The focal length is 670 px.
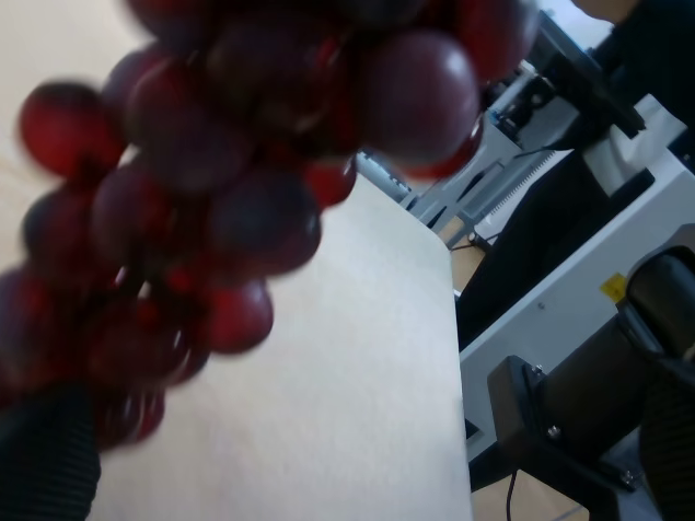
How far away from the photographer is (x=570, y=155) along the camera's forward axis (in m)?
1.014

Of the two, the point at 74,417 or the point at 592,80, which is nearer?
the point at 74,417

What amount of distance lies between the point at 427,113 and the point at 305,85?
0.056 ft

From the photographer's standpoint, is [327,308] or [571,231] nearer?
[327,308]

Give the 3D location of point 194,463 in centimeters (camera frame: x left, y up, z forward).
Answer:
(7.4, -9.8, 32.3)

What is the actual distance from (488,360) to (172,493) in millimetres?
615

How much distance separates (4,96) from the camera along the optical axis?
0.421 meters

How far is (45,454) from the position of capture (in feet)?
0.334

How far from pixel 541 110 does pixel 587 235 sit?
0.304 metres

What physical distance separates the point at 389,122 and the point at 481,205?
1.116 metres

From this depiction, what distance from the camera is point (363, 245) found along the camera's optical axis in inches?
24.52

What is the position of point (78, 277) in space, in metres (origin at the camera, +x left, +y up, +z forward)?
(0.049, -0.003, 0.123)

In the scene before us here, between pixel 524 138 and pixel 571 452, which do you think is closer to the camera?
pixel 571 452

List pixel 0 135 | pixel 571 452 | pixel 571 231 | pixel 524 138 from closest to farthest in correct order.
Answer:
pixel 0 135 → pixel 571 452 → pixel 571 231 → pixel 524 138

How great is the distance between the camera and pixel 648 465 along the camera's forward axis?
11.9 cm

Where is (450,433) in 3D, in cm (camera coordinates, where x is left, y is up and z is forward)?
(-7.6, -12.8, 49.4)

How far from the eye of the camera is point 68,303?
0.418 feet

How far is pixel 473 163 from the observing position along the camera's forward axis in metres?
1.081

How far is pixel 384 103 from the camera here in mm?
92

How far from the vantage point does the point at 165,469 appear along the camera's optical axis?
311mm

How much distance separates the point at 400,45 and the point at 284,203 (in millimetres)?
30

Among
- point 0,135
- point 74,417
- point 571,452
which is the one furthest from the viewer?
point 571,452

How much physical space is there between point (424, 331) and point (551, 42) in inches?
21.89
